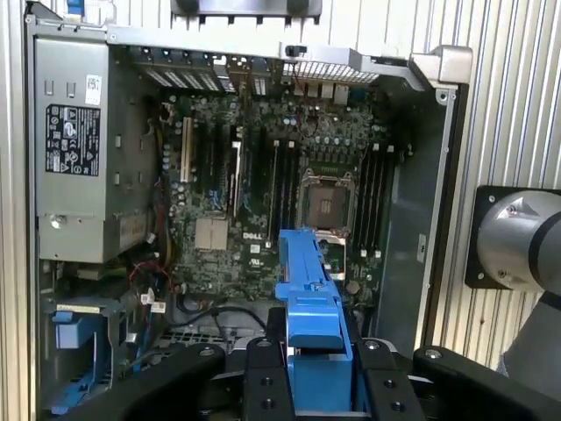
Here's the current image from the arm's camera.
Operator: For a two-finger grasp, how wide is the square chip at <326, 210>? Report lengths in cm.
Robot: Around 4.9 centimeters
Operator: How far away does the square chip at <326, 210> sit from the point where this was shot? Report lengths in cm.
Robot: Around 49.7 centimeters
Operator: How far is the motherboard at <256, 167> from me, looking through this camera? Report lengths in cm.
Robot: Around 48.7 centimeters
